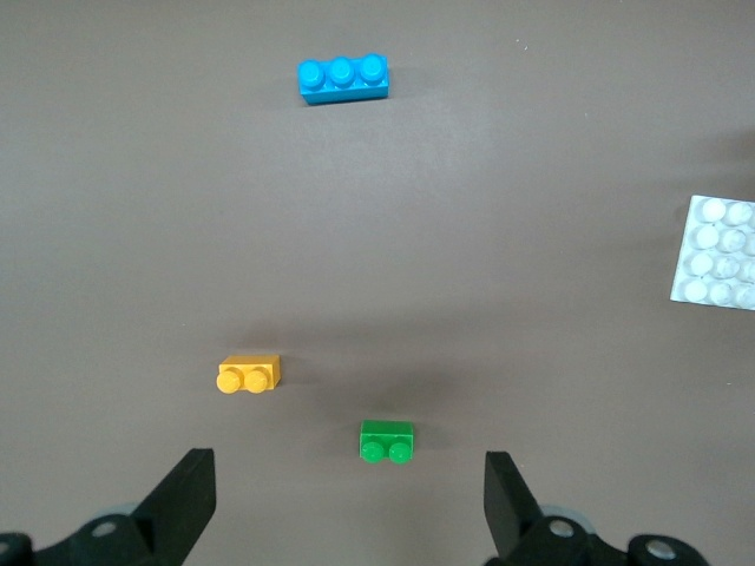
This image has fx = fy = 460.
Question: Is the yellow block at (x=250, y=374) left or right of the fingertips from this viewpoint?
Answer: left

Question: Across the image, toward the green two-stud brick at (x=387, y=441), which way does the yellow block at (x=250, y=374) need to go? Left or right?
Answer: right

Question: If the robot picked up the yellow block at (x=250, y=374), which way would it have to carry it in the image to reach the blue three-stud brick at (x=342, y=80), down or up?
Answer: up

Question: Quick one: is the gripper right or left of the blue three-stud brick at (x=342, y=80) in the frame?
Answer: right

Question: The green two-stud brick at (x=387, y=441) doesn't move. Which direction in the frame, up or down, does the blue three-stud brick at (x=342, y=80) have to travel to reach it?
Answer: down

